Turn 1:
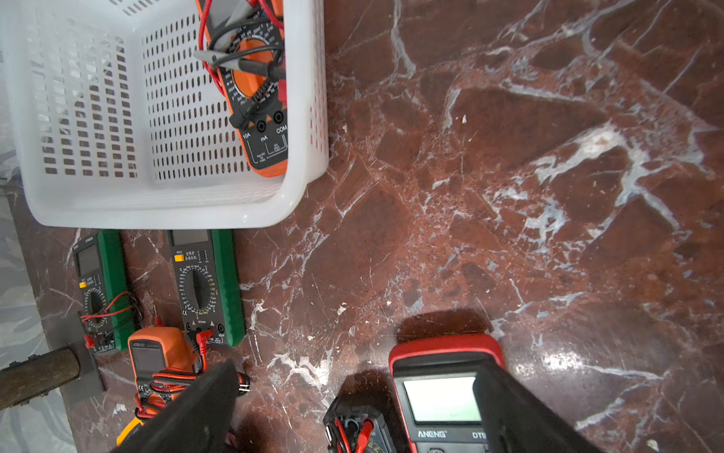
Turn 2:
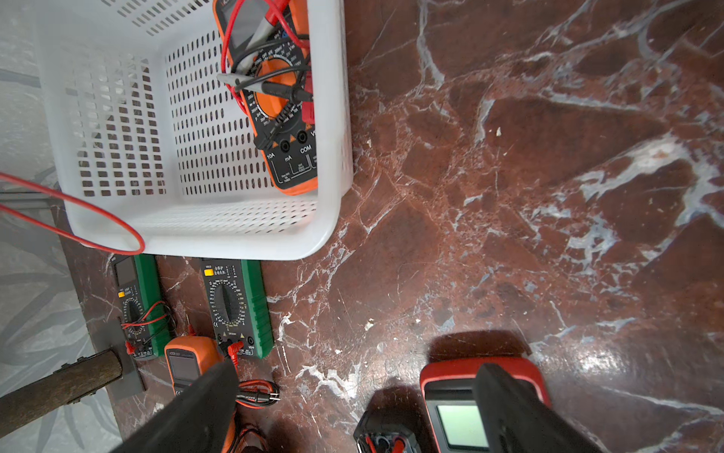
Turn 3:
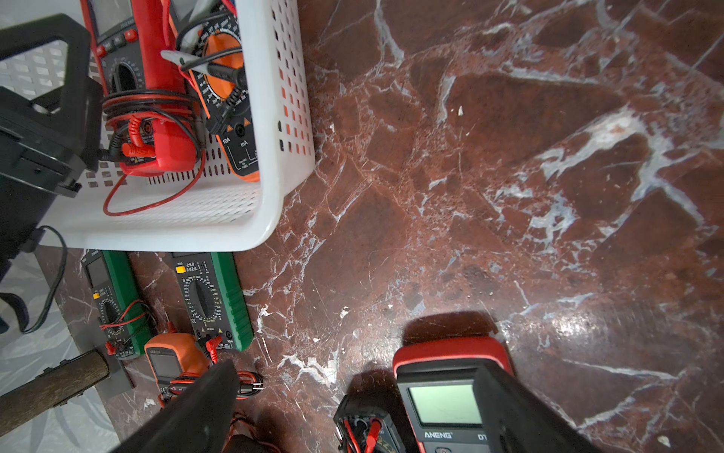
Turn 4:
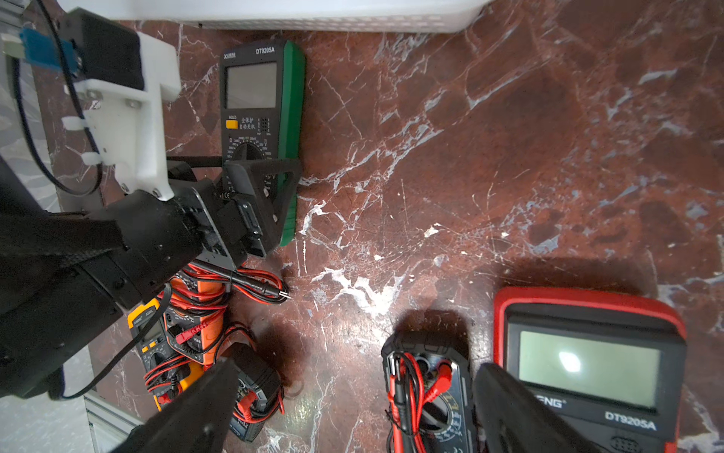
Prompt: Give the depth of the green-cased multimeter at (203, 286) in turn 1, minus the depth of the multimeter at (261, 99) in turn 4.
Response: 6.8 centimeters

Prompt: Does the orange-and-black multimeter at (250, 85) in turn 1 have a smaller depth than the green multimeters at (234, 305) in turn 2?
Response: yes

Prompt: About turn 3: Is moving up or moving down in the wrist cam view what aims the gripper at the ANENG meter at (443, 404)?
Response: down

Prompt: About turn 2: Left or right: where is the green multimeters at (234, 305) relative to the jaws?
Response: left

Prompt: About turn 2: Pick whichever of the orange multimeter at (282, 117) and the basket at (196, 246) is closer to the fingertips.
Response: the basket

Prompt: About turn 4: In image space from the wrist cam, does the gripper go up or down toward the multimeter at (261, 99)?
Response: up

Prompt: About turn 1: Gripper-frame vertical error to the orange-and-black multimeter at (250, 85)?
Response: up by 9.2 centimeters

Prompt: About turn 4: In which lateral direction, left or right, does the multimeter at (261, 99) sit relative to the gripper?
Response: left

